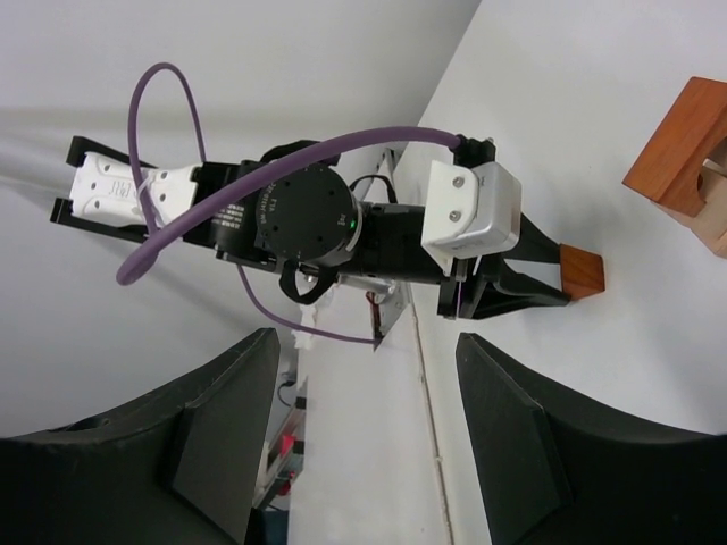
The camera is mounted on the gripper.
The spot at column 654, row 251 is 0.0 cm above the work surface.
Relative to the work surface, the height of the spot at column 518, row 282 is 7.5 cm.
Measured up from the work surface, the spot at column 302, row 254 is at 22.5 cm.
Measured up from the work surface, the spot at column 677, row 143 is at 7.3 cm.
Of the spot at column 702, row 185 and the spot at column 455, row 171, the spot at column 702, row 185 is lower.
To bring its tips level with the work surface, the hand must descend 21.6 cm.
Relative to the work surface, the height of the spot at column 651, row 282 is 0.0 cm.
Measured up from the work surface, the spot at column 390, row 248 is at 16.1 cm.
